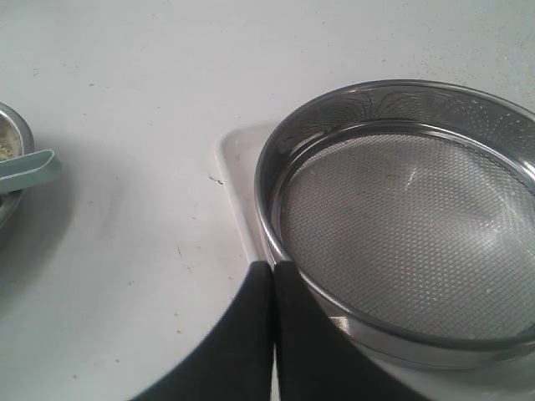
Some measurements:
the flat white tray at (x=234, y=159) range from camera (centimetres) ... 34
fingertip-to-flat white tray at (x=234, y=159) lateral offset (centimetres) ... left: 3
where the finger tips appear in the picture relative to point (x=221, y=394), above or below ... above
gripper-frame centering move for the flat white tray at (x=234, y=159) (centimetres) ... left: 3, then down: 3
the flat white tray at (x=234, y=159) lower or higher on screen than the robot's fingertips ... higher
